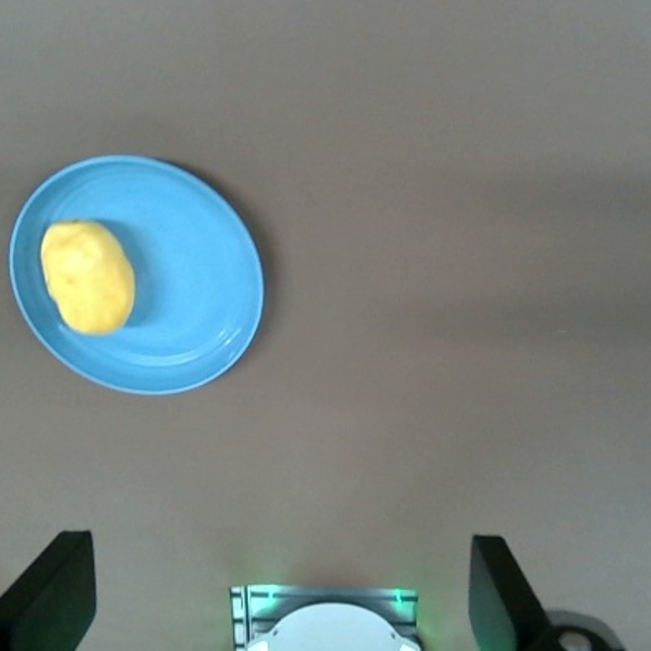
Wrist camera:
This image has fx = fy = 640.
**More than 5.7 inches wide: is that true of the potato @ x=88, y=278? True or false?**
false

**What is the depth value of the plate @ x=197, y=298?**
approximately 20.4 inches

